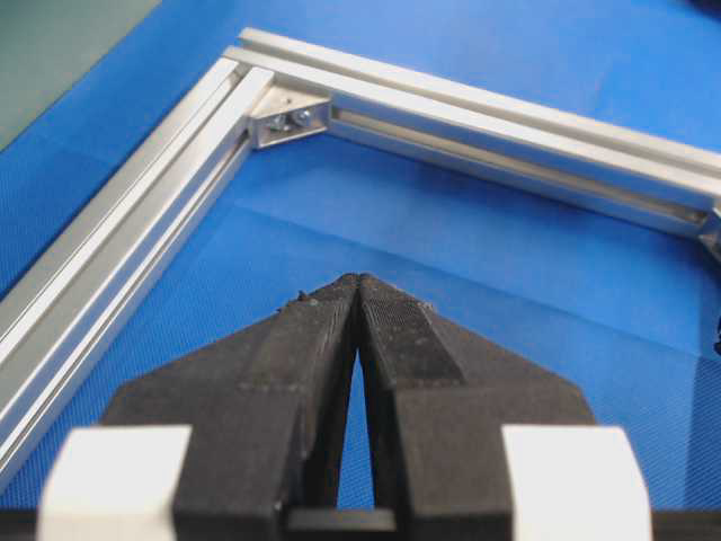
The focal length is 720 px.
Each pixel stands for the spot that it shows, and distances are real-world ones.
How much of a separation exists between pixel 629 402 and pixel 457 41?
0.854 feet

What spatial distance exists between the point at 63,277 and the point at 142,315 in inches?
1.33

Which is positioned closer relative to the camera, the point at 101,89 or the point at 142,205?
the point at 142,205

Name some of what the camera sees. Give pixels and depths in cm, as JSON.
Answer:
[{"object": "corner bracket", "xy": [288, 117], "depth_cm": 36.7}]

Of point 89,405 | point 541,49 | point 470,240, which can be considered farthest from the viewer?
point 541,49

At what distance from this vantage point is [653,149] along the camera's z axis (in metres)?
0.340

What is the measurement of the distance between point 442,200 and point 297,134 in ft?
0.272

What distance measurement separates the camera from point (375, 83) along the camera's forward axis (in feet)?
1.236

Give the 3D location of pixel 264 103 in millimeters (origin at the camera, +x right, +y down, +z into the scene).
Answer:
(-43, -83, 366)

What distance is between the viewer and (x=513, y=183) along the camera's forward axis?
0.353m

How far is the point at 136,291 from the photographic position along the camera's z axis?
29.4 cm

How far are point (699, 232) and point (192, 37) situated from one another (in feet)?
0.995

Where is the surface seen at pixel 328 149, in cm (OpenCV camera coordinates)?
(-1.0, -6.0, 37.0)

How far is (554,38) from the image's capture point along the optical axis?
1.479ft

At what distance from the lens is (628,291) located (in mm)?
313

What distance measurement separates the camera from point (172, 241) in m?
0.313

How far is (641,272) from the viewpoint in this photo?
0.321 meters

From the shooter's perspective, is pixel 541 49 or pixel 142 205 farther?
pixel 541 49
